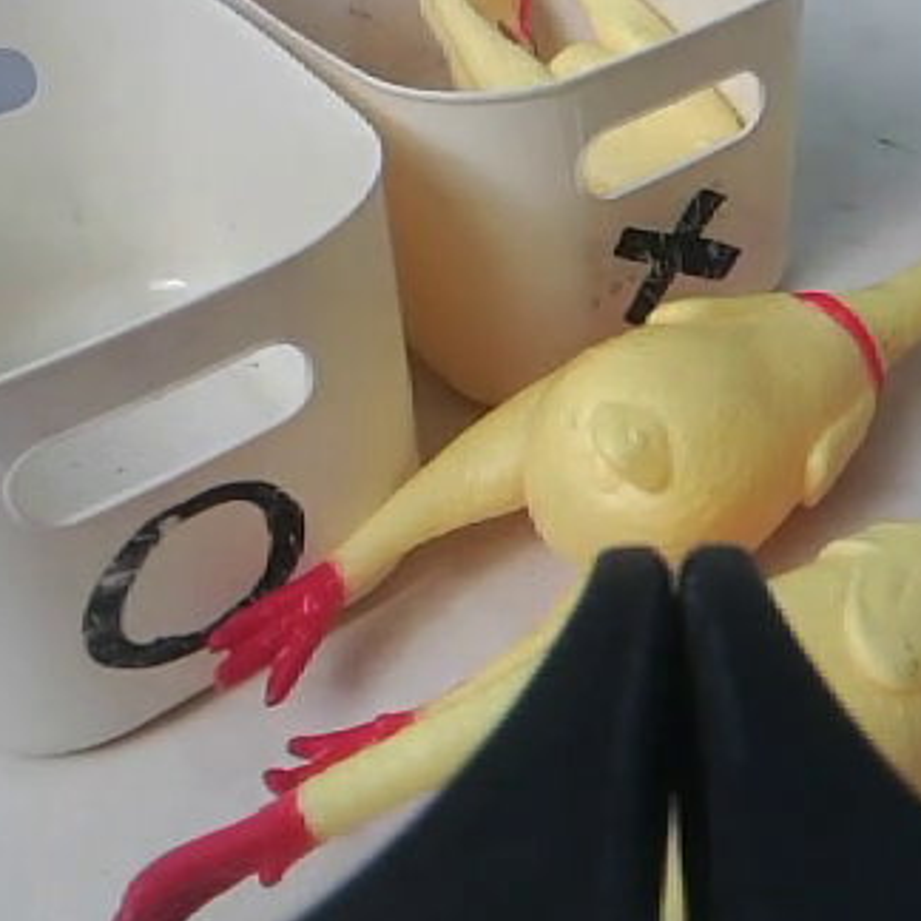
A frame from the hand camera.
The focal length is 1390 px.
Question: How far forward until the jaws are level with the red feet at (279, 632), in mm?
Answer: Roughly 242 mm.

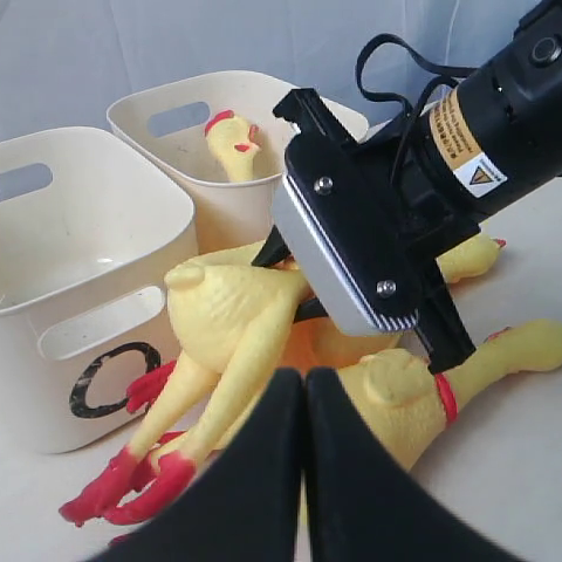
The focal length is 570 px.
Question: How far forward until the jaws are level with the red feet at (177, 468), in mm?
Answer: Roughly 130 mm.

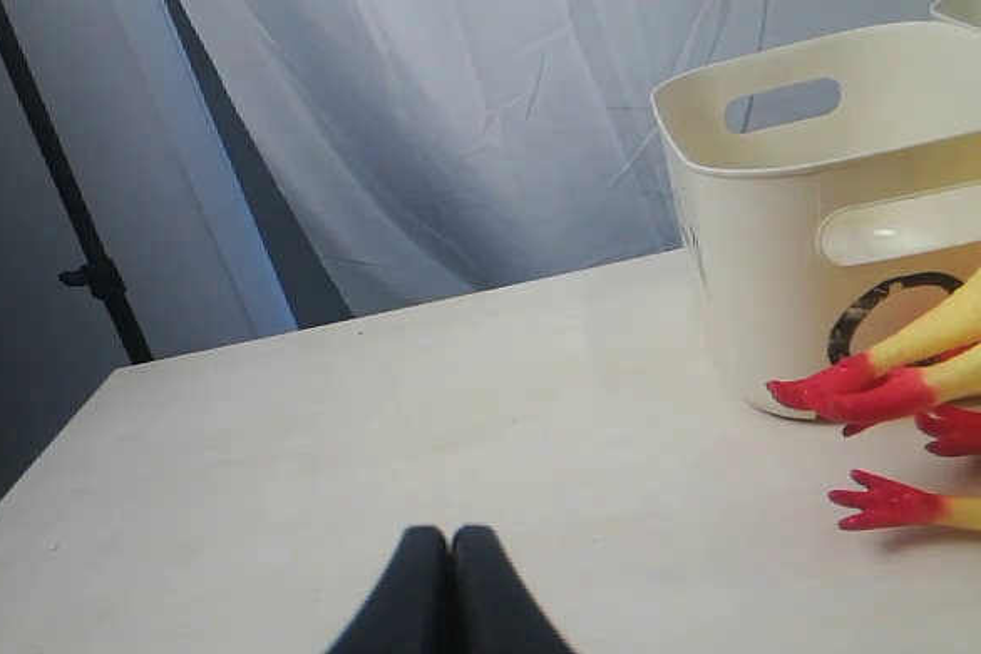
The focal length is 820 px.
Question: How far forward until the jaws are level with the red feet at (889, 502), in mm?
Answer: Roughly 195 mm.

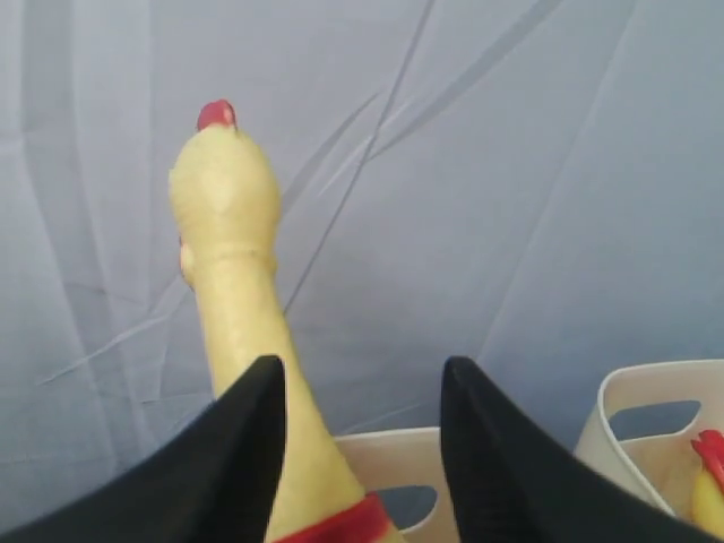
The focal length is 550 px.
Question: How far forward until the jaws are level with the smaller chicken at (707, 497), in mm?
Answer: Roughly 128 mm.

